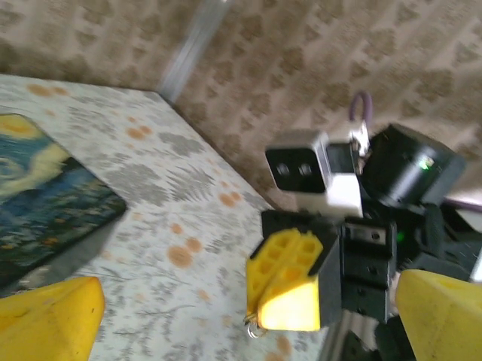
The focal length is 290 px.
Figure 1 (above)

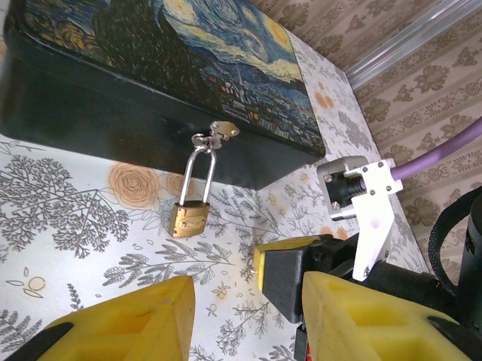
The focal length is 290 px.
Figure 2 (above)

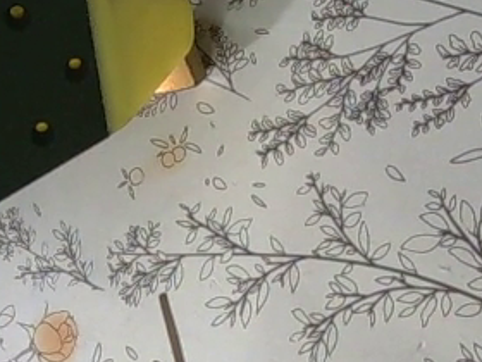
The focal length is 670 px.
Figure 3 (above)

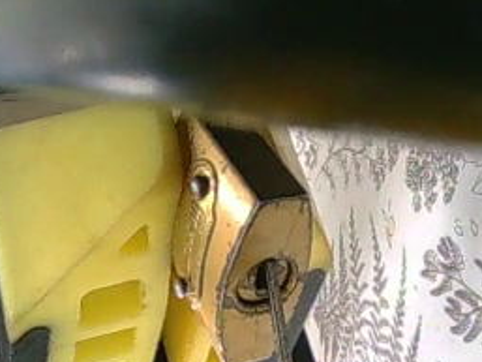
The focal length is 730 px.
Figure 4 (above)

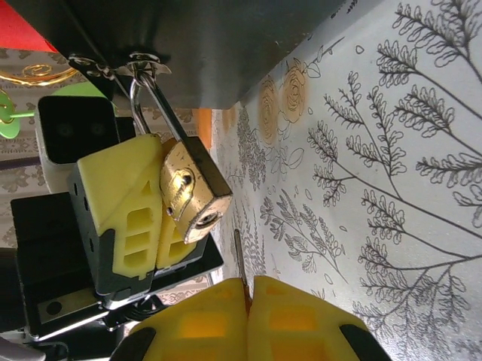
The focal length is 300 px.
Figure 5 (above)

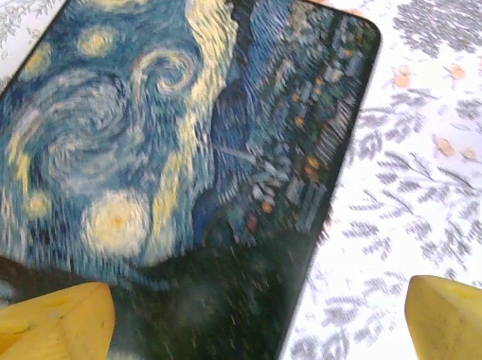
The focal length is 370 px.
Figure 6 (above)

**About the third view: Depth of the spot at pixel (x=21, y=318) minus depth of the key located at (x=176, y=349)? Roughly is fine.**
3 cm

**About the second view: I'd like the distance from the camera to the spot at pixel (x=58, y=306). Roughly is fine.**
16 cm

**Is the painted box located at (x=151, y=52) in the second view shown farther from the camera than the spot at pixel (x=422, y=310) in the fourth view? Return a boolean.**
False

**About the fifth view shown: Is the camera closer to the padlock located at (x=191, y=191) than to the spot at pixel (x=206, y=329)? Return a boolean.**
False

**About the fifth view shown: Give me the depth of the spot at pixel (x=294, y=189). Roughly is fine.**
15 cm

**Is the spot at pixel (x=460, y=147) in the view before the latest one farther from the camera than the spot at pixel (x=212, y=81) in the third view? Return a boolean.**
False

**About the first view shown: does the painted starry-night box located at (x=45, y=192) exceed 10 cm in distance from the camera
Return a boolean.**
True

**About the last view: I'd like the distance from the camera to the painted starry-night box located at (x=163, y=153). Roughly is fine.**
18 cm

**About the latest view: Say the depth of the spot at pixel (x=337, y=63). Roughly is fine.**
19 cm

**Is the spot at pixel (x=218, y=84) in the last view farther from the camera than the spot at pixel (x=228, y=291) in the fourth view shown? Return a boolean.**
True

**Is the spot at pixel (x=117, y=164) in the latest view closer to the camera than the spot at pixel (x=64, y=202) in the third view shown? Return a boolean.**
True

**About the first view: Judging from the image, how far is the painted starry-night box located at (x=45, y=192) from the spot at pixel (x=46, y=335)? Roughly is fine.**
26 cm

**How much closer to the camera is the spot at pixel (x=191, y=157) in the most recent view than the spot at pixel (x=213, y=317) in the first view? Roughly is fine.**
21 cm

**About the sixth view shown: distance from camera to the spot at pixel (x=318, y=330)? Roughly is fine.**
24 cm

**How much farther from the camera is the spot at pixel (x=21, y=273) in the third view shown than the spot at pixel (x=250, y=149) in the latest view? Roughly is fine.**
4 cm

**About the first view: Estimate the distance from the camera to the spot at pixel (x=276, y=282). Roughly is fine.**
17 cm

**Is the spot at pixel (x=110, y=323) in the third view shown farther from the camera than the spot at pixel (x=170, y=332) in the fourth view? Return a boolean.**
True

